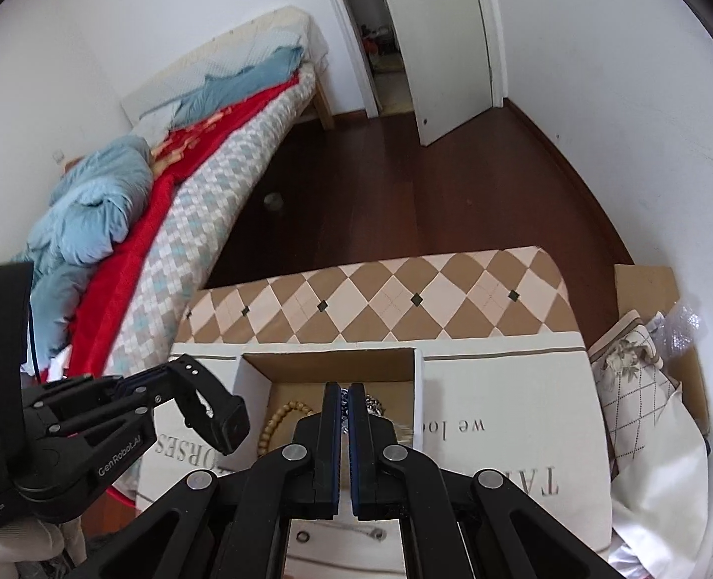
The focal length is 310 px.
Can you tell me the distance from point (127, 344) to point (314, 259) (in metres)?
0.77

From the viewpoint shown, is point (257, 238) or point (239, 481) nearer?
point (239, 481)

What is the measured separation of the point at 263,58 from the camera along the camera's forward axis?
4.696 ft

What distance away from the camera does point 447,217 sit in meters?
1.10

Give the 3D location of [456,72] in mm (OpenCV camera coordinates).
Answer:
(555, -1198, 1316)

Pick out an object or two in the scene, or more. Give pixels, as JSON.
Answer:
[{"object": "wooden bead bracelet", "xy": [281, 417]}]

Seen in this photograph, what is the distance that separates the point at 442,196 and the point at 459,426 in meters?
1.08

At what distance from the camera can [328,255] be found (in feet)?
3.68

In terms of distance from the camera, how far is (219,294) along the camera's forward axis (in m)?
0.47

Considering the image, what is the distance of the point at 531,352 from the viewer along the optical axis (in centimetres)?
29.1

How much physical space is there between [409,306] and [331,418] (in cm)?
28.0

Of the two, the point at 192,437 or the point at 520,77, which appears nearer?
the point at 192,437

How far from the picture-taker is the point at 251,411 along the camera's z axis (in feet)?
0.96

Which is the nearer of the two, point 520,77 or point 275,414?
point 275,414

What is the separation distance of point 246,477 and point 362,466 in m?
0.03

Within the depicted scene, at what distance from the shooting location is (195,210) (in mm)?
656

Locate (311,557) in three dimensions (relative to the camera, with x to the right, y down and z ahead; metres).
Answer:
(-0.040, 0.259, 0.211)

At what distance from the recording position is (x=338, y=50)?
4.882ft
